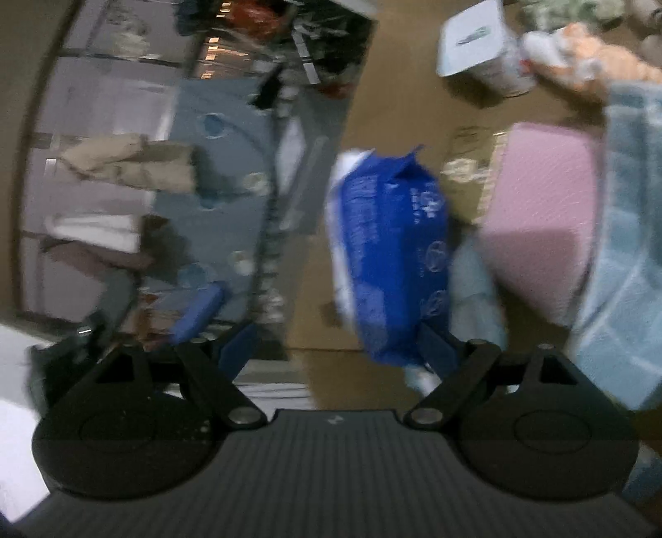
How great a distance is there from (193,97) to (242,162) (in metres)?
0.630

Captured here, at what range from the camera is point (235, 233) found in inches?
79.34

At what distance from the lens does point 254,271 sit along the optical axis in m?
2.120

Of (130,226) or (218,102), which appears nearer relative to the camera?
(130,226)

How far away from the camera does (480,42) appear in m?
0.173

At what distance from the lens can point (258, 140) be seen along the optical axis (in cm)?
197.3

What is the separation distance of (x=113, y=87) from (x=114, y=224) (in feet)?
5.795

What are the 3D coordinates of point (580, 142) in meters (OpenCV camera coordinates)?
(0.155, -0.073, 0.140)

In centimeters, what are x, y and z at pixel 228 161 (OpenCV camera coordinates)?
(-71.2, -64.0, 191.6)

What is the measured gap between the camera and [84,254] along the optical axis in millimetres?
1192

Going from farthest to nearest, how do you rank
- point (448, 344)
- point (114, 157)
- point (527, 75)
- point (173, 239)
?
point (173, 239), point (114, 157), point (527, 75), point (448, 344)

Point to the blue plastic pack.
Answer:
(393,248)

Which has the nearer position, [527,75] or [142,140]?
[527,75]

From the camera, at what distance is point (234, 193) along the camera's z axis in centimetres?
196.4

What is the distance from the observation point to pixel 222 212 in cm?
195.5

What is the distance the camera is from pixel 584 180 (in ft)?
0.465

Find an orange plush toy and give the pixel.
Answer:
[587,62]

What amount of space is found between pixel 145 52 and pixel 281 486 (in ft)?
10.008
